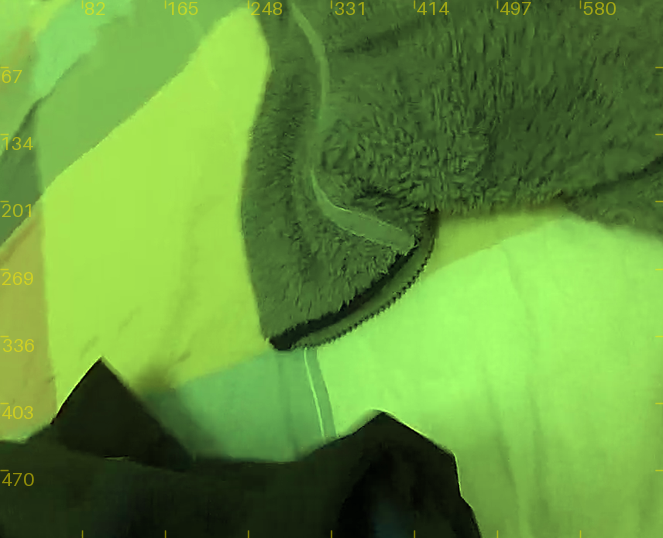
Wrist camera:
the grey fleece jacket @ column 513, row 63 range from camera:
6 in.
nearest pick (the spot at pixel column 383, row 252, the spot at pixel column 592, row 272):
The spot at pixel column 592, row 272.
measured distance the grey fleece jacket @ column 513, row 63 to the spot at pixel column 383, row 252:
4 in.
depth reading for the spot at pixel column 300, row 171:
9 in.
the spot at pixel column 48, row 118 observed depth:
18 in.
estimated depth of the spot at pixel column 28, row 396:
15 in.
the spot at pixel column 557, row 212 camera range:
7 in.
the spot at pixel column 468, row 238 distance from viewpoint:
8 in.
